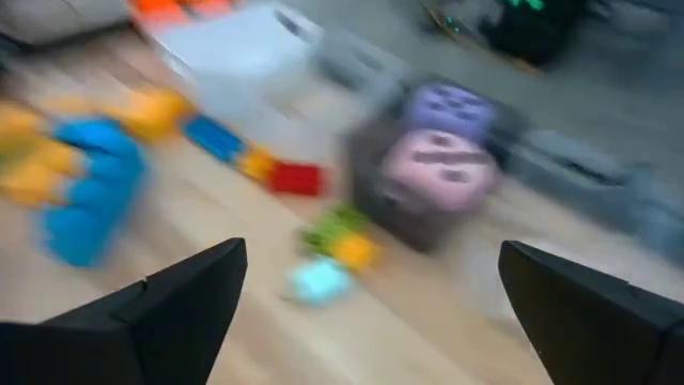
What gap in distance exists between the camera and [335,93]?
519 mm

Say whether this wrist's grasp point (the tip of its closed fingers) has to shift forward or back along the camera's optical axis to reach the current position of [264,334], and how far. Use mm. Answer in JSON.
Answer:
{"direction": "forward", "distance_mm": 175}

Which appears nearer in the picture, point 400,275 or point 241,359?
point 241,359

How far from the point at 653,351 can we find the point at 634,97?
308.8cm

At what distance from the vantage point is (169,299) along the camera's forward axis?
68 mm

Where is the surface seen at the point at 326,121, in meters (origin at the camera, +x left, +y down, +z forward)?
(0.022, -0.099, 0.475)

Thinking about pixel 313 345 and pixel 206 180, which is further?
pixel 206 180

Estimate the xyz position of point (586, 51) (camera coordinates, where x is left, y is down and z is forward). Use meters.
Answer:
(-1.955, -1.138, 2.767)

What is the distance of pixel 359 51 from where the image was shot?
18.82 inches

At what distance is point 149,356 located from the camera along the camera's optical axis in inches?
2.46

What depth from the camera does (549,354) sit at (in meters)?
0.086

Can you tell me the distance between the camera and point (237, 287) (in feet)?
0.329

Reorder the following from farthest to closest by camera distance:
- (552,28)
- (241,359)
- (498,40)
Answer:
(498,40)
(552,28)
(241,359)

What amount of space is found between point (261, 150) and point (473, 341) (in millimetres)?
303

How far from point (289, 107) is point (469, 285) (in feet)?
1.065

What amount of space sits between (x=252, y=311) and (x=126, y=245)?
13.9 centimetres

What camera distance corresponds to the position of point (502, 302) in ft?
1.053

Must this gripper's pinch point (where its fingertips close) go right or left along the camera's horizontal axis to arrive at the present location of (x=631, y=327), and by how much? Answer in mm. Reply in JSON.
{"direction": "right", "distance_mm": 43}

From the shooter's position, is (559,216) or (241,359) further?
(559,216)

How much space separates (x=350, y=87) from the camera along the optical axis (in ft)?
1.698

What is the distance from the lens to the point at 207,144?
0.406 metres

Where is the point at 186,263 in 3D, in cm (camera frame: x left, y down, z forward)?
(3.8, 1.7, 8.5)

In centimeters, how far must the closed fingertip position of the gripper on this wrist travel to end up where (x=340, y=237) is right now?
22.3

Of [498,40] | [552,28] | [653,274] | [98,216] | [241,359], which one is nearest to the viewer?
[241,359]

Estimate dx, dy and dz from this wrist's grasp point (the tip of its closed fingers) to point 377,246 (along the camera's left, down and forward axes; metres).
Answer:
(-0.025, 0.034, 0.242)

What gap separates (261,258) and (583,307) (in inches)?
11.36

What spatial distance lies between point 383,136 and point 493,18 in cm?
283.9
